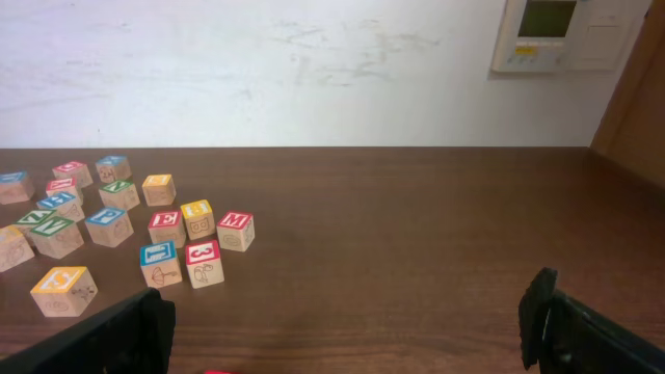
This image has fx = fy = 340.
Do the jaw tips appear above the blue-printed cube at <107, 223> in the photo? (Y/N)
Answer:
N
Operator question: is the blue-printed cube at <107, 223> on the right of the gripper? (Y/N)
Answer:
N
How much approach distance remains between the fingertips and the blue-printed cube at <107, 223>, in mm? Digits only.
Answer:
238
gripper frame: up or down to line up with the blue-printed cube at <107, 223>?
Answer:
down
